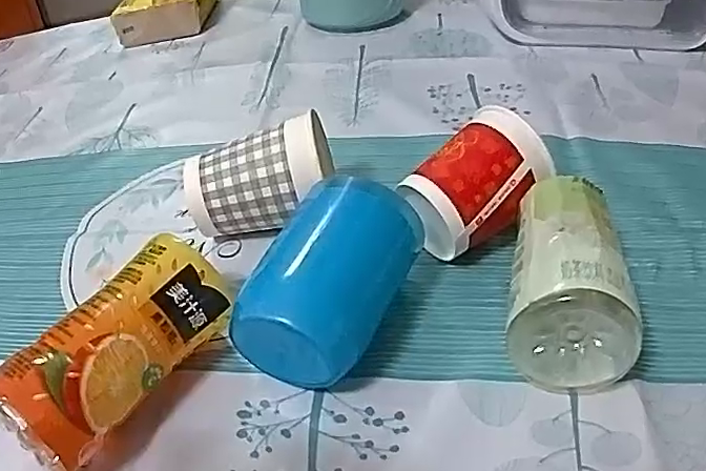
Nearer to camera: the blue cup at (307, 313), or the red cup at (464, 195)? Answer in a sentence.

Between the blue cup at (307, 313) and the red cup at (464, 195), the one more in the foreground is the blue cup.

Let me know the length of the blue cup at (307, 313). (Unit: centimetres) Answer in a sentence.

The true length of the blue cup at (307, 313), not its pixel size, is 11.3 centimetres.

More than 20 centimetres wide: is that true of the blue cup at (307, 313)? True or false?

False

